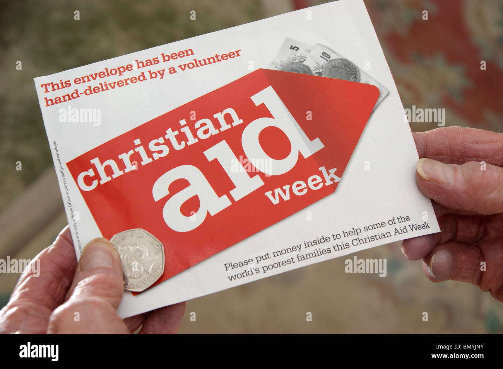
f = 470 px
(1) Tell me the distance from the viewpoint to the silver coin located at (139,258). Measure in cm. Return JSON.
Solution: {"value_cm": 21.0}
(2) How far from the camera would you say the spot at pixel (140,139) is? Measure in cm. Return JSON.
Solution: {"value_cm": 22.0}
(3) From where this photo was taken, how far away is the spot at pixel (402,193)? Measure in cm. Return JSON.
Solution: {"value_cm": 21.9}
